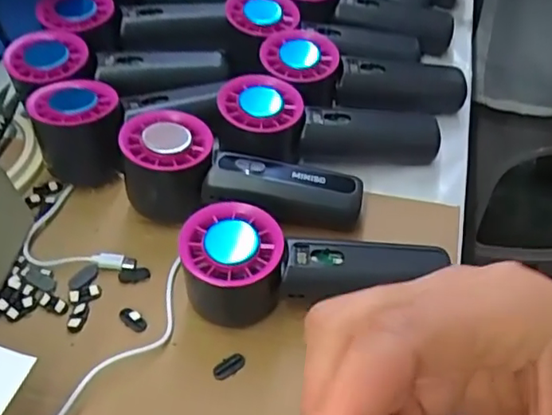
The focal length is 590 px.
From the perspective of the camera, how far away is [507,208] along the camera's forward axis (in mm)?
1431

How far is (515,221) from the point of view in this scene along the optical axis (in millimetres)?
1425

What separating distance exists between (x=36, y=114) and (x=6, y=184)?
0.05m

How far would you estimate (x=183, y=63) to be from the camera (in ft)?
1.57

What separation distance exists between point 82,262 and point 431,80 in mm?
285

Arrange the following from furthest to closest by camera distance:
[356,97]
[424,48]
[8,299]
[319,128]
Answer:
1. [424,48]
2. [356,97]
3. [319,128]
4. [8,299]

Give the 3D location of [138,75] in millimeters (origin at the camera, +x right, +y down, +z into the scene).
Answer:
(-101, -98, 459)

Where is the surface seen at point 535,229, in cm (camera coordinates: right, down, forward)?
(63.9, 5.3, 142.0)

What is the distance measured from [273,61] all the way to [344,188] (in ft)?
0.38

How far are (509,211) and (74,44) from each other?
1.22 m

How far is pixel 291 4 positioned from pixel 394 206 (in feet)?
0.60

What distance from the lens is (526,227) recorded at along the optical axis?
4.675 feet

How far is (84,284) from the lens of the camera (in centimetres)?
37.8

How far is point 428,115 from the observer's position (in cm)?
46.1

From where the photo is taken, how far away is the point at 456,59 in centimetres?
51.7

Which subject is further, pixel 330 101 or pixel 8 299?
pixel 330 101

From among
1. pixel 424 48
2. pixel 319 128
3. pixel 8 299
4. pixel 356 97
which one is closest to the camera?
pixel 8 299

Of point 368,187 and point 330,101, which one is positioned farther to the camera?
point 330,101

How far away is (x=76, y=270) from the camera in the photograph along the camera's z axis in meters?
0.38

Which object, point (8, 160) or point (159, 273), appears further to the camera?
point (8, 160)

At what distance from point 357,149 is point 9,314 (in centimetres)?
25.1

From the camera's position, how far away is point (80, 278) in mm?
379

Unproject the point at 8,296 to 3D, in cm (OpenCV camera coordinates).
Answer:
(-16.4, 5.5, 37.2)
